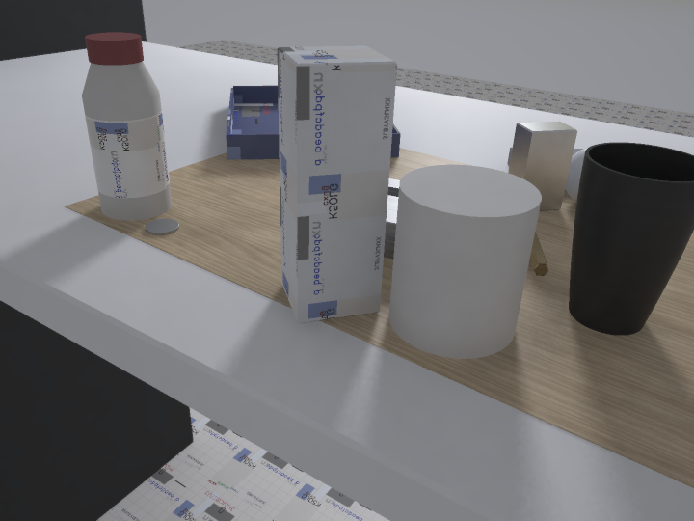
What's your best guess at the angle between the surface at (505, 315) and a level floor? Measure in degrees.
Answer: 90 deg
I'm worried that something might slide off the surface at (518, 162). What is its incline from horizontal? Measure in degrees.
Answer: 90 deg
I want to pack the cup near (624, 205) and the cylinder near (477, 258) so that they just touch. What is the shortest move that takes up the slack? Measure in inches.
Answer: 0.9 inches
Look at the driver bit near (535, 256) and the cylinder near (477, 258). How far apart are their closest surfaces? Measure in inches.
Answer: 1.6 inches
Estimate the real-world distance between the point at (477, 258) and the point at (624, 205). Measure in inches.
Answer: 2.6 inches
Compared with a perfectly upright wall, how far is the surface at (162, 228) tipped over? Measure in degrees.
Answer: 88 deg
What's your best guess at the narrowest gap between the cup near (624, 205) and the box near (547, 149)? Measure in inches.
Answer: 3.8 inches
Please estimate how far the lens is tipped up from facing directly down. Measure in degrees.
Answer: 62 deg
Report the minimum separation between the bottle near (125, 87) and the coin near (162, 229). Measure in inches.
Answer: 0.3 inches
